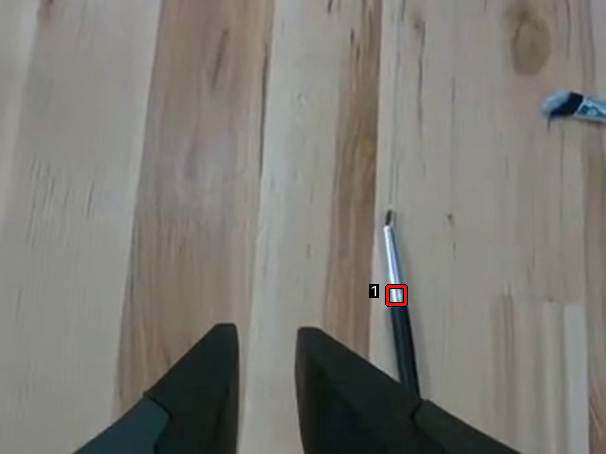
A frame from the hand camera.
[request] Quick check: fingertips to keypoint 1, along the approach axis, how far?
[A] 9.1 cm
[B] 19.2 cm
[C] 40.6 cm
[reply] A
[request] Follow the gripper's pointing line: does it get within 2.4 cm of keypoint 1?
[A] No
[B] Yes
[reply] A
